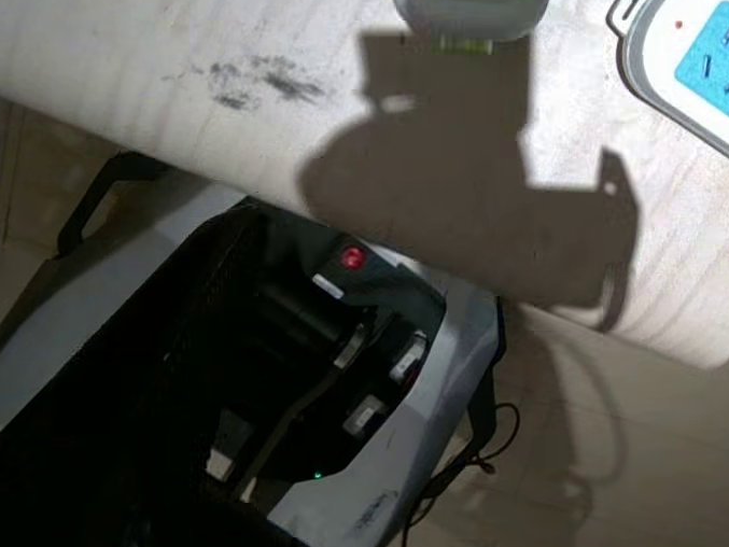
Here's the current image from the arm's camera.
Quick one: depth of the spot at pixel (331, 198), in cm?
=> 33.0 cm
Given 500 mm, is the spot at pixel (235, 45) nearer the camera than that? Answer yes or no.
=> yes
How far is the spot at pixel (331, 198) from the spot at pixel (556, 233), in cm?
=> 10.8 cm
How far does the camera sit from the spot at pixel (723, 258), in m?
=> 0.317 m
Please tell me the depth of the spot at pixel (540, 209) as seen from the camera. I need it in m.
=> 0.323 m
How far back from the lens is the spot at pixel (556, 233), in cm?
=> 32.5 cm
